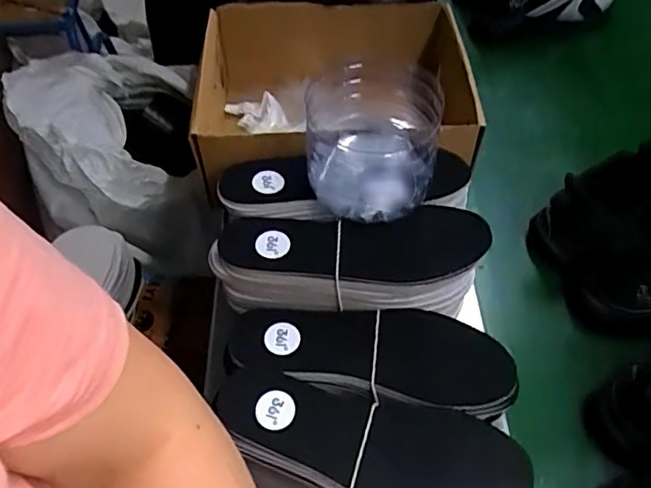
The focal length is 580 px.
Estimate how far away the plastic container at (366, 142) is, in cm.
46.3
